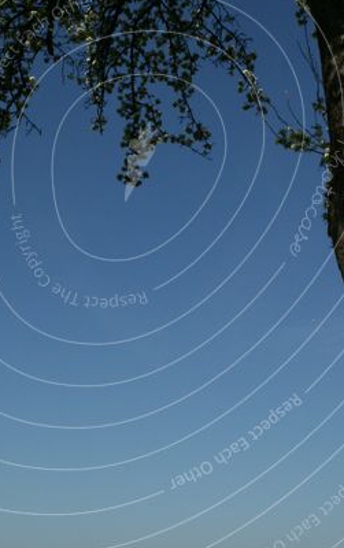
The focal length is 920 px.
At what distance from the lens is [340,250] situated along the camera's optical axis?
12787 mm

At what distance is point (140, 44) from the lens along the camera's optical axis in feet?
58.9

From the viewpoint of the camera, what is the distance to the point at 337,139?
1308cm

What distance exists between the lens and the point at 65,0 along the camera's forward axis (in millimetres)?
16245

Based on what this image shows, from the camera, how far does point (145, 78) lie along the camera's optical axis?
1828cm

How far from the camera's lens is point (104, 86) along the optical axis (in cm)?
1815

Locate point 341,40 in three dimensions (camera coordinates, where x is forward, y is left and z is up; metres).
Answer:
(13.36, -2.51, 3.45)

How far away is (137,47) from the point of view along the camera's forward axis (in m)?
18.0

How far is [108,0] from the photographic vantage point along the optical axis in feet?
56.2

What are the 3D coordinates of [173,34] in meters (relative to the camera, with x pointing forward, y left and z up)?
(17.99, -0.03, 4.78)

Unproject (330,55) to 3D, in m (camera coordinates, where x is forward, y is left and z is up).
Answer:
(13.42, -2.35, 3.24)

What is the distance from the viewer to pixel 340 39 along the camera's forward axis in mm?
13375
